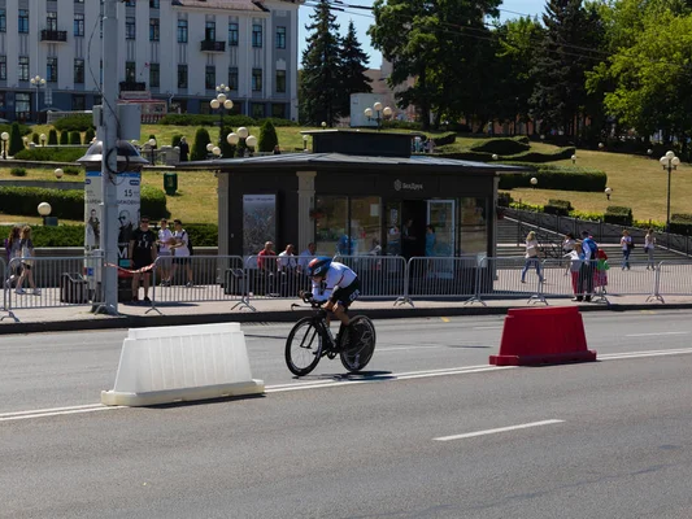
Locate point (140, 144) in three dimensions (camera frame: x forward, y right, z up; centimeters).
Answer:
(7467, -1281, 717)

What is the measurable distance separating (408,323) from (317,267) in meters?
10.7

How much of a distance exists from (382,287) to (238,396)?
16042 millimetres

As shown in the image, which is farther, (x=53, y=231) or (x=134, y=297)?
(x=53, y=231)

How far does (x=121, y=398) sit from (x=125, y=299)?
13407 millimetres

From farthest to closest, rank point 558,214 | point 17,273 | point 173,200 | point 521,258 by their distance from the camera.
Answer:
point 558,214, point 173,200, point 521,258, point 17,273

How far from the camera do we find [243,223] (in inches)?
1217

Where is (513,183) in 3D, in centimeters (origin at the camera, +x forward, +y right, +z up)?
(7563, 1055, 479)

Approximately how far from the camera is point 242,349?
13.7 meters

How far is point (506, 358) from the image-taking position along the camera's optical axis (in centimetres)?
1723

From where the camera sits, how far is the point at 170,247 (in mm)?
30654

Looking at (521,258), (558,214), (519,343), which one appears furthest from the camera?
(558,214)

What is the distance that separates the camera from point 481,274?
31339 millimetres

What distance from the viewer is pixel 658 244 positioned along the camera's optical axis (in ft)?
192

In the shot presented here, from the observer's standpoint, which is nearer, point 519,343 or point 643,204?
point 519,343

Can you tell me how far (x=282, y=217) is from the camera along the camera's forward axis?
30.7 metres

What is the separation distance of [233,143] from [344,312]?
41175mm

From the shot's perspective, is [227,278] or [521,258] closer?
[227,278]

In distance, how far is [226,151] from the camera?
6187 cm

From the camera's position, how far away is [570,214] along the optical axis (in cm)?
6295

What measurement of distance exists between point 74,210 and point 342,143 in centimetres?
1336

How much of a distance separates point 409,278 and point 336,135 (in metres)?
5.01

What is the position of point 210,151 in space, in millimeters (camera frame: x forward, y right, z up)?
(62361, -7036, 5649)
